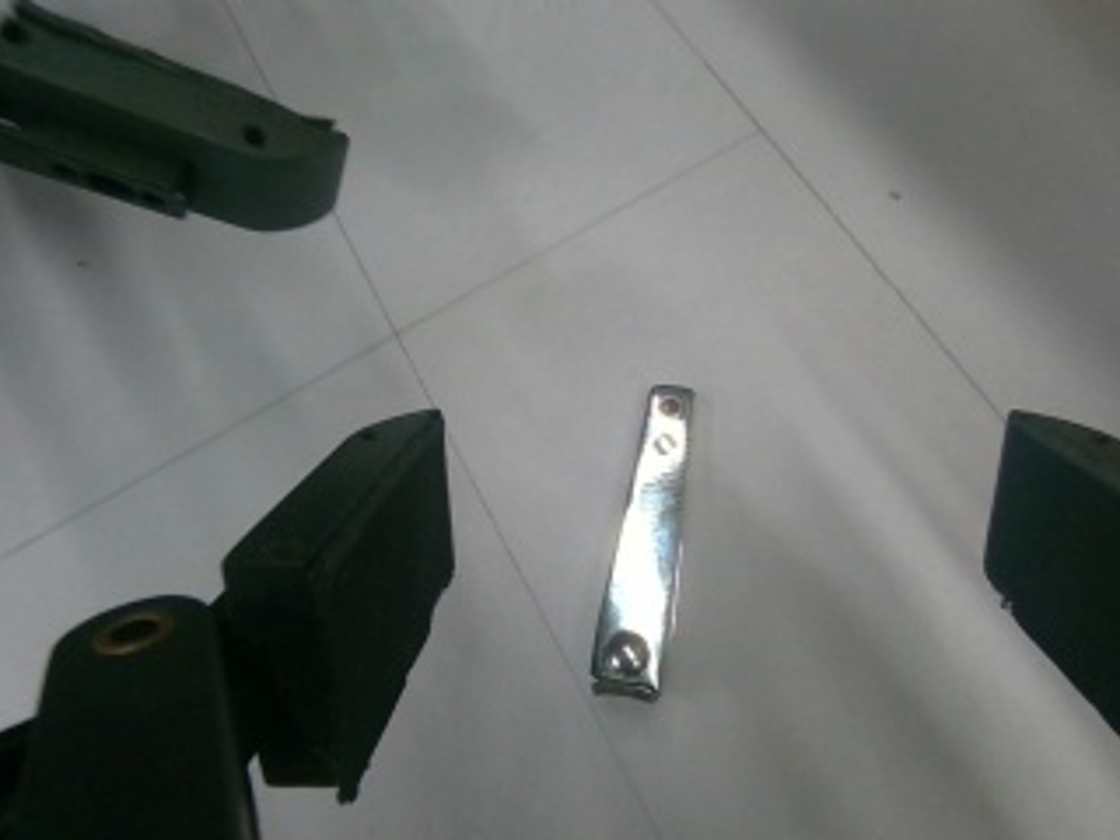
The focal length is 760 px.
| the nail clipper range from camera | 13.4 cm |
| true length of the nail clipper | 5.7 cm |
